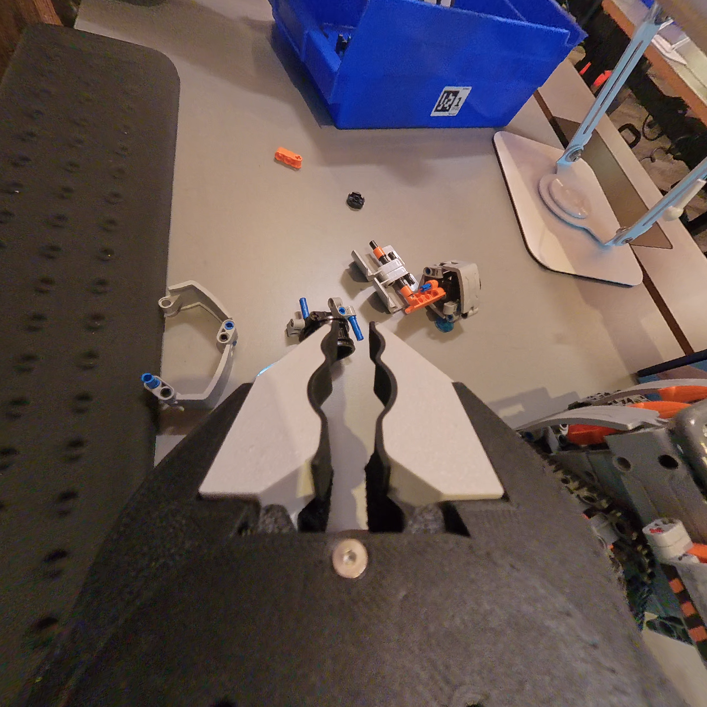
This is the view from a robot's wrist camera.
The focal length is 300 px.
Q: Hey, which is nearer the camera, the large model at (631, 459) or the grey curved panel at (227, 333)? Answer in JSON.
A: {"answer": "large model"}
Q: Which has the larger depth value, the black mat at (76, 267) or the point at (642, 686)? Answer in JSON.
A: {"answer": "black mat at (76, 267)"}
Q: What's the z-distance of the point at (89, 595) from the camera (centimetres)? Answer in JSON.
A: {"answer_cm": 4.8}
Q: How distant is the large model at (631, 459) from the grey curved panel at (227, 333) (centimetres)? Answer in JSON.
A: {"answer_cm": 20.3}
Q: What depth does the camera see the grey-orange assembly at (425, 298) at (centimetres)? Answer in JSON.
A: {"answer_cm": 21.4}
